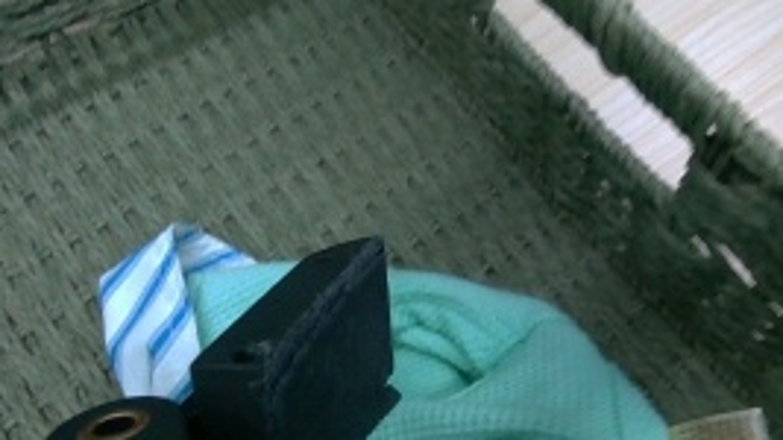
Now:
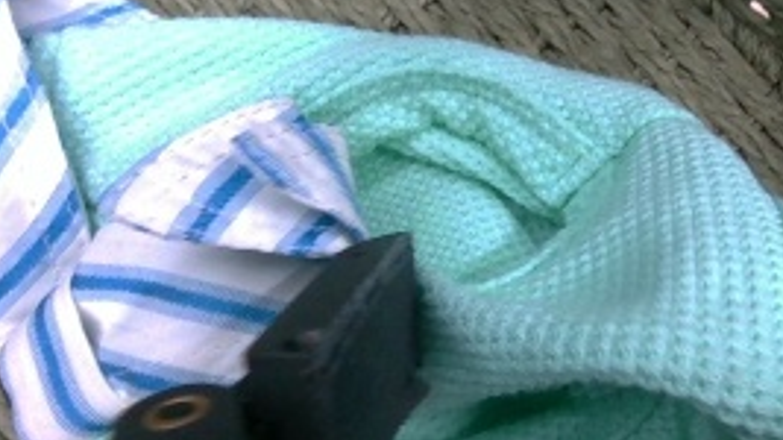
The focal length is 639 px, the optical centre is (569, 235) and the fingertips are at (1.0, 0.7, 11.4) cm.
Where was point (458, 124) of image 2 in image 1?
[431, 323]
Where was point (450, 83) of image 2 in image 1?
[427, 298]
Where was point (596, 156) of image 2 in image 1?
[511, 341]
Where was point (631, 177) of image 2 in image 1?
[530, 348]
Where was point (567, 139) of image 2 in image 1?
[495, 330]
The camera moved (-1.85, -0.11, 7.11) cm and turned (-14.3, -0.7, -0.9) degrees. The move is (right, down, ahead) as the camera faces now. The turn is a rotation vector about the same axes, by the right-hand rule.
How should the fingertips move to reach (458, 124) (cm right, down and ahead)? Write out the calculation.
Match in image 1: (431, 323)
Lens distortion: small
Without the rotation = (431, 323) rotated by (14.3, 0.7, 0.9) degrees = (439, 161)
Shift in y = 161 - 124 = 37 px
Pixels from centre = 161 - 235 = -74 px
Depth = (focal length * move down - pixels from centre * move ahead) / shift = (639 * (-0.11) - (-74) * 7.11) / 37 = (-70.29 - (-526.14)) / 37 = 455.85 / 37 = 12.3 cm
Right of the camera = (x - centre x) * depth / focal length = (458 - 569) * 12.3 / 639 = -2.1 cm
Down from the camera = (y - centre y) * depth / focal length = (124 - 235) * 12.3 / 639 = -2.1 cm
From the fingertips = (right, down, depth) - fingertips = (-2.1, -2.1, 12.3) - (1.0, 0.7, 11.4) = (-3.1, -2.8, 0.9) cm
Between the fingers? no
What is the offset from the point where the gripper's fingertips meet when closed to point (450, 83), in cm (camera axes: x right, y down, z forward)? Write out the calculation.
Match in image 1: (427, 298)
Lens distortion: small
Without the rotation = (427, 298) rotated by (14.3, 0.7, 0.9) degrees = (435, 135)
Shift in y = 135 - 83 = 52 px
Pixels from centre = 135 - 235 = -100 px
Depth = (focal length * move down - pixels from centre * move ahead) / shift = (639 * (-0.11) - (-100) * 7.11) / 52 = (-70.29 - (-711)) / 52 = 640.71 / 52 = 12.3 cm
Right of the camera = (x - centre x) * depth / focal length = (450 - 569) * 12.3 / 639 = -2.3 cm
Down from the camera = (y - centre y) * depth / focal length = (83 - 235) * 12.3 / 639 = -2.9 cm
From the fingertips = (right, down, depth) - fingertips = (-2.3, -2.9, 12.3) - (1.0, 0.7, 11.4) = (-3.3, -3.6, 0.9) cm
Between the fingers? no
